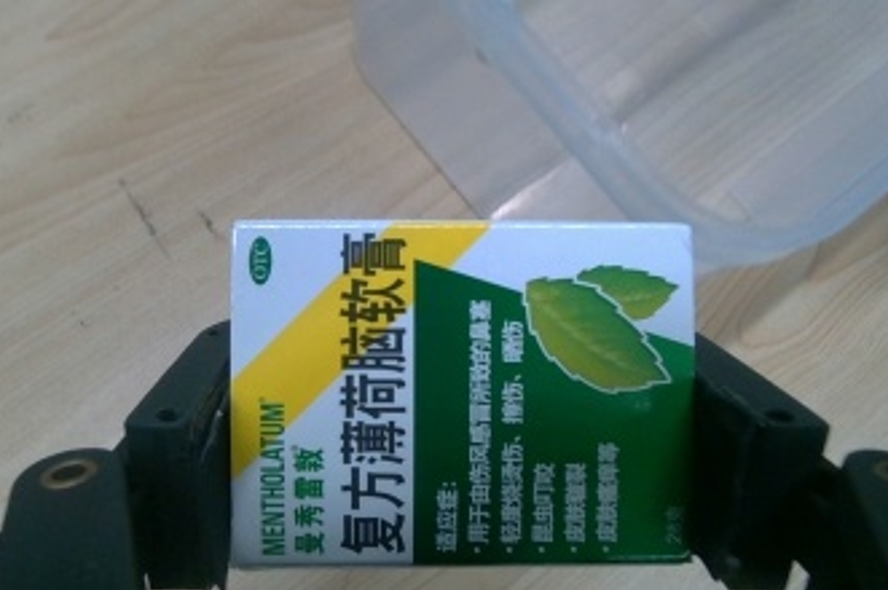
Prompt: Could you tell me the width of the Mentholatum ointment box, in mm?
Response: 61

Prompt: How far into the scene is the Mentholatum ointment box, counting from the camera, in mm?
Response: 76

